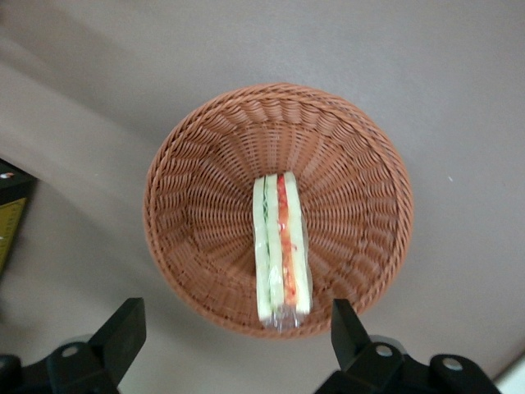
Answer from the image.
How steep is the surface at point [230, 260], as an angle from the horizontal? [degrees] 2
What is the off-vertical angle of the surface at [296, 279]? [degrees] 51
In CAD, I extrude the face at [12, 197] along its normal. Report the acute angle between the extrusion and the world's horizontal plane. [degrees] 0
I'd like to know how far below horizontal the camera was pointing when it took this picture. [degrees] 74
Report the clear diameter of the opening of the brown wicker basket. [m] 0.272
